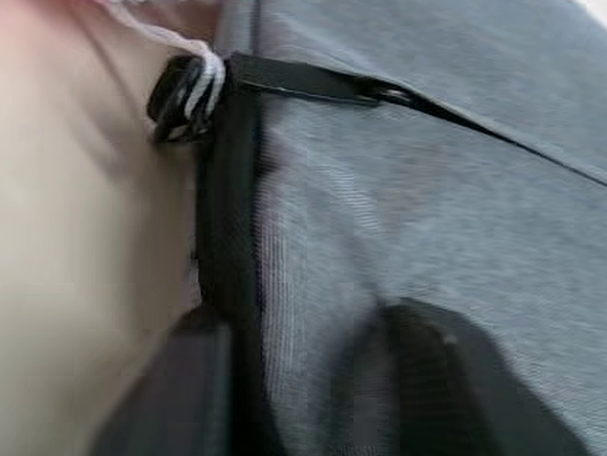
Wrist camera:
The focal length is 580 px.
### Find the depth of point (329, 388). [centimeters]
approx. 8.7 centimeters

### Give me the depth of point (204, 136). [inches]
approx. 4.2 inches

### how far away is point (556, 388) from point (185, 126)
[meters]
approx. 0.085 meters

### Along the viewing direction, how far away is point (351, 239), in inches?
approx. 4.0 inches

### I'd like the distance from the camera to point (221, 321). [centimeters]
approx. 8.5 centimeters

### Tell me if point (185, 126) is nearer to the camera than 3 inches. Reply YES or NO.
NO

